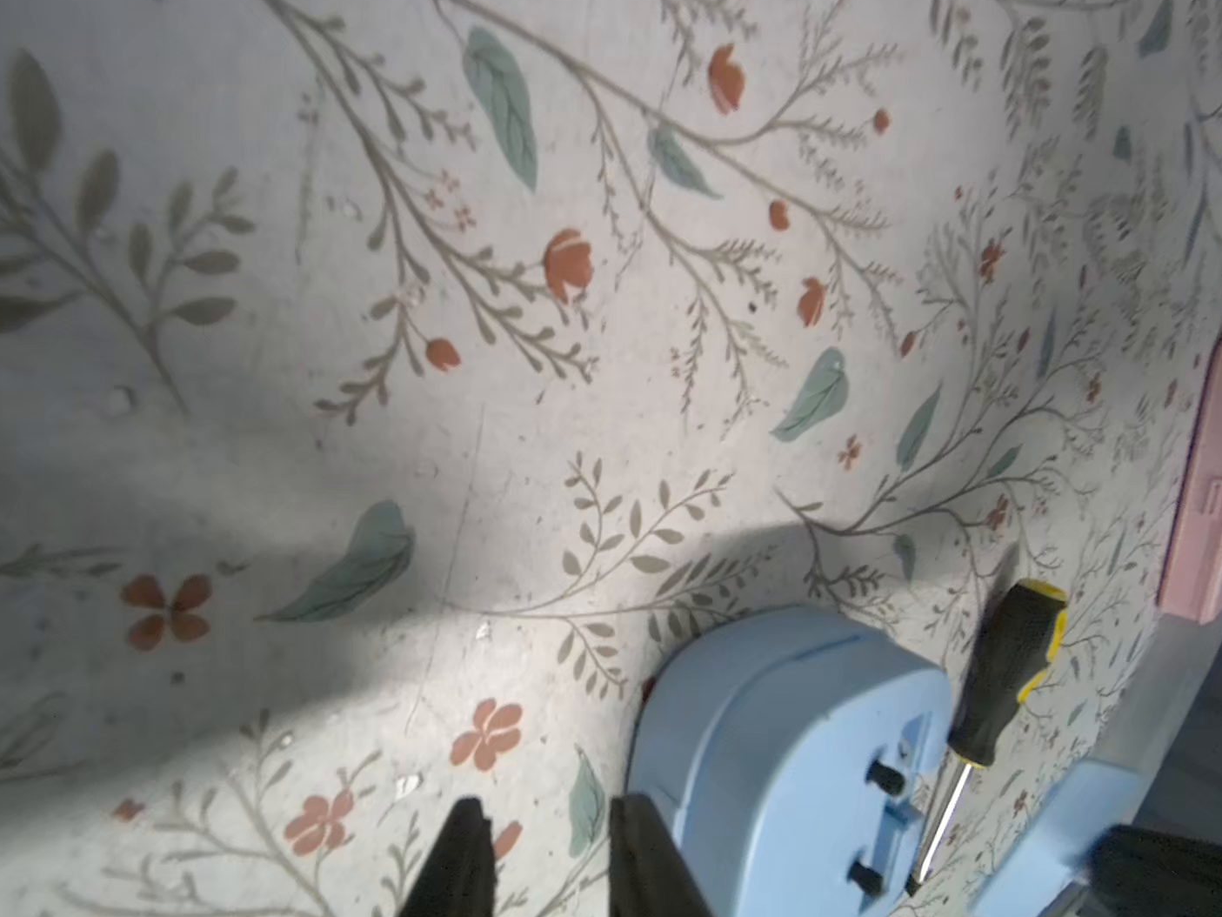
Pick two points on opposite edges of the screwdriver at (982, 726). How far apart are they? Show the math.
Actual size ~ 15.4 cm
Edge pixels: (910, 892), (1045, 582)
Apparent size = sqrt((1045 - 910)**2 + (892 - 582)**2) = 338 px
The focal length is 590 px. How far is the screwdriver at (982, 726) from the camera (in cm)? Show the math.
Distance from the camera = focal length * actual size / apparent size = 590 * 15.4 / 338 = 26.9 cm
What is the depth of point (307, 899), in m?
0.112
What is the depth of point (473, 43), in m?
0.093
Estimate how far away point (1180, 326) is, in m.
0.320
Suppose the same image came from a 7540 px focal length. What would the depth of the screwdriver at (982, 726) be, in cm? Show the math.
Distance from the camera = focal length * actual size / apparent size = 7540 * 15.4 / 338 = 343.5 cm
